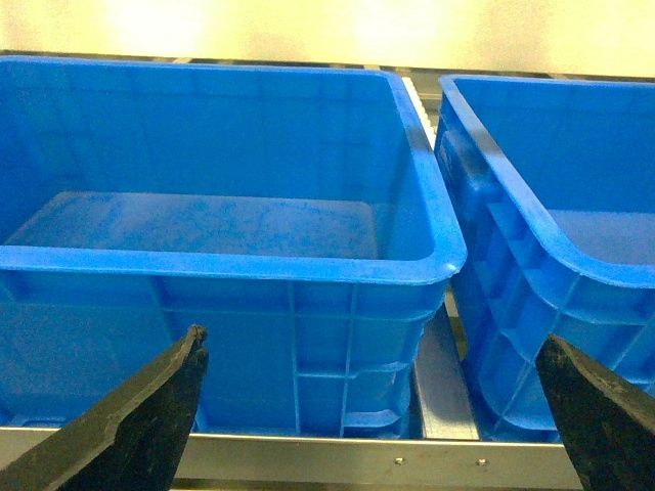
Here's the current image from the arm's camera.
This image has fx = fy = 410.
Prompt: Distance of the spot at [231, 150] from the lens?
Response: The depth is 18.8 inches.

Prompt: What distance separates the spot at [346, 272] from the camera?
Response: About 6.9 inches from the camera.

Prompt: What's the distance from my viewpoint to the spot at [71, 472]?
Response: Around 2.4 inches.

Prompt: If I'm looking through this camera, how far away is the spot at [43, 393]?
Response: It's about 9.9 inches away.

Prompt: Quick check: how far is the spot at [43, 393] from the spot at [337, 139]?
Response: Just about 13.9 inches.

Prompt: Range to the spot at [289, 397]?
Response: Approximately 9.6 inches.

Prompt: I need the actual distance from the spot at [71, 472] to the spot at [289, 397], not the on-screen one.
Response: Best guess: 7.5 inches.

